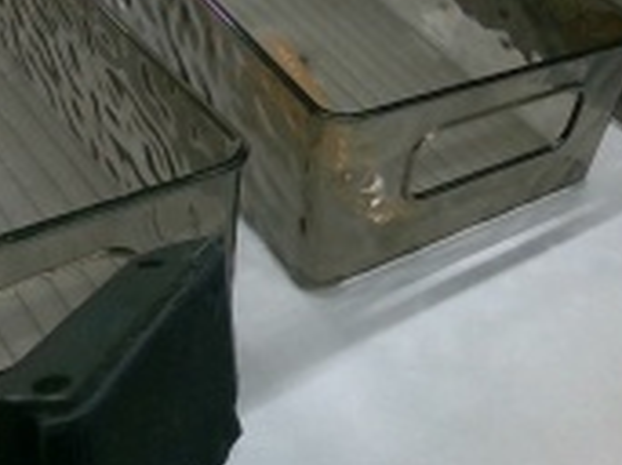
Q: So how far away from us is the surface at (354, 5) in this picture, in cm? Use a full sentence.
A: Relative to the camera, the surface at (354, 5) sits at a depth of 43.1 centimeters.
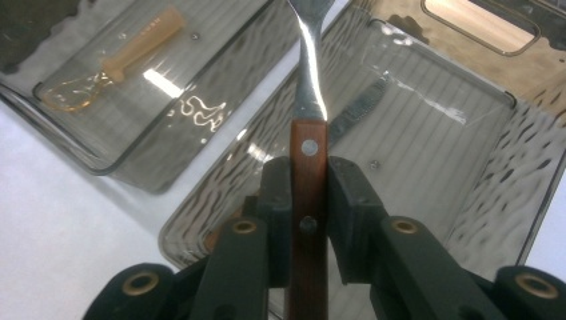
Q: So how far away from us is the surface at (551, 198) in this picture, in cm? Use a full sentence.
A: Relative to the camera, the surface at (551, 198) sits at a depth of 15.3 centimeters.
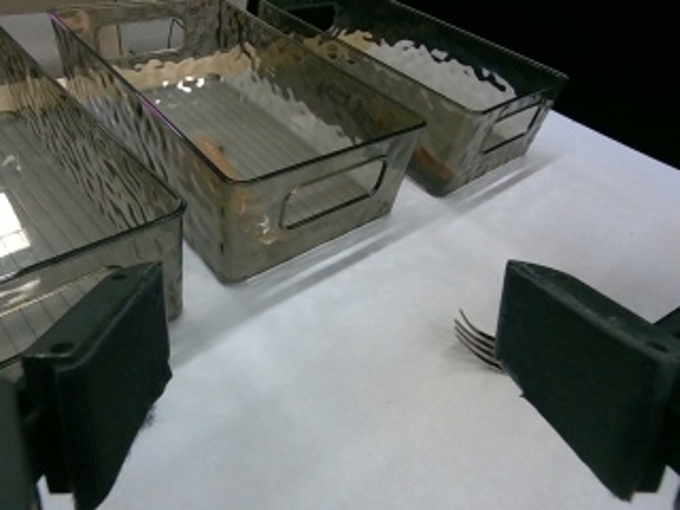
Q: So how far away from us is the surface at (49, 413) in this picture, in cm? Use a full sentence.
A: Relative to the camera, the surface at (49, 413) sits at a depth of 6.0 centimeters.
